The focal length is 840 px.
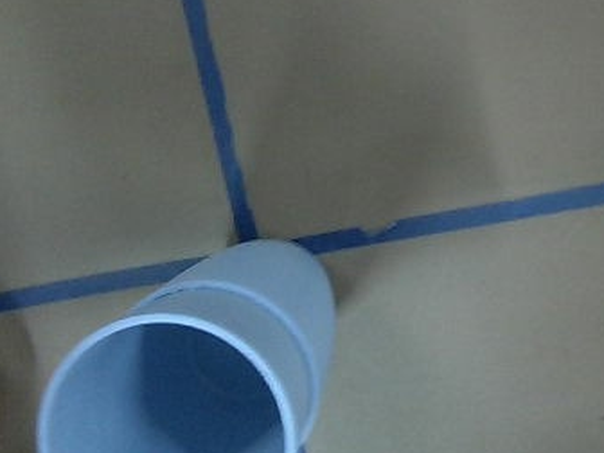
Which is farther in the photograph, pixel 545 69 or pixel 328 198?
pixel 328 198

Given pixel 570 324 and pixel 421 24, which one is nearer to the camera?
pixel 421 24

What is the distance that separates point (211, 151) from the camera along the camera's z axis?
39.3 cm

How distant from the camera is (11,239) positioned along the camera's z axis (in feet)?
1.40

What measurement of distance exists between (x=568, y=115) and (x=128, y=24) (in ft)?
0.66

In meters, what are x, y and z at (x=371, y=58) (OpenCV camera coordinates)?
(0.030, -0.074, 0.366)

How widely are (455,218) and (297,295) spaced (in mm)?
91

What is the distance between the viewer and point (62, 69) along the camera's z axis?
1.300 ft

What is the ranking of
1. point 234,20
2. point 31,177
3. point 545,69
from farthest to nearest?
point 31,177, point 234,20, point 545,69

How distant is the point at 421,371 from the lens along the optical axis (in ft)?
1.32

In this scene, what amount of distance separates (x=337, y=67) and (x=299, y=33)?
0.02m

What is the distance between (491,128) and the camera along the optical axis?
0.36m

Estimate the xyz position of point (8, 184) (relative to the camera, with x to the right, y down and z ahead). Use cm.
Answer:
(-13.9, -2.1, 41.7)

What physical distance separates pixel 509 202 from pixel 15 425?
27.7cm

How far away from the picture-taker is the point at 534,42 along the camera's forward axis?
0.35 meters

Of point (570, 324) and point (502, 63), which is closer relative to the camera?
point (502, 63)

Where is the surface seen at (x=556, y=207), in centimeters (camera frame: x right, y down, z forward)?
(11.4, -0.8, 36.7)

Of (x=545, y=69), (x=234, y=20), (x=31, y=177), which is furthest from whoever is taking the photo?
(x=31, y=177)

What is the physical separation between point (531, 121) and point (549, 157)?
1.8cm

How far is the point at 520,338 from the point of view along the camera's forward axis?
0.39 metres

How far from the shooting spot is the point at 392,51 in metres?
0.36

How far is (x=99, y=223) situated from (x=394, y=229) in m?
0.14

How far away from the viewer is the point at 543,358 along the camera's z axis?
388 mm
